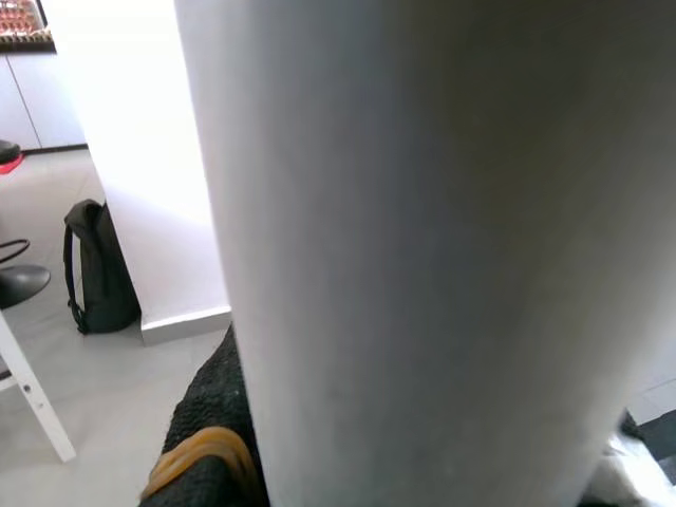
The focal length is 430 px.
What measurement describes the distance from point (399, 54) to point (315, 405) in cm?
4.3

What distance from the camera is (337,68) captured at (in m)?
0.040

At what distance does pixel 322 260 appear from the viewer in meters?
0.048

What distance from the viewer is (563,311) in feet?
0.153

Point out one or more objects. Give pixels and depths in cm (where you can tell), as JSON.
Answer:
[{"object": "dark backpack", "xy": [94, 263]}, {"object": "leg", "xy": [424, 243], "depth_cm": 4.4}]

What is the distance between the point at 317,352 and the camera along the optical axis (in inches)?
2.08

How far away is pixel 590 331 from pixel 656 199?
0.051 ft

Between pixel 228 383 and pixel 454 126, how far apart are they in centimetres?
5.3

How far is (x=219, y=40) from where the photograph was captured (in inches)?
1.79

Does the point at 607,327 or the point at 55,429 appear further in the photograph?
the point at 55,429

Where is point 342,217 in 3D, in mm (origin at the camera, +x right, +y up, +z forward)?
(1, 3, 45)

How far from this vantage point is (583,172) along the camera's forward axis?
0.135 ft

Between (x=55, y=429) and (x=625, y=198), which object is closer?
(x=625, y=198)

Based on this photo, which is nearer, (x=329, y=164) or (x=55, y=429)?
(x=329, y=164)

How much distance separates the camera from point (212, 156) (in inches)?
2.12

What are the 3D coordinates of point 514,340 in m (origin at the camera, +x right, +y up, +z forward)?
(0.020, -0.010, 0.048)

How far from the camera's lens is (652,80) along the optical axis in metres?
0.039
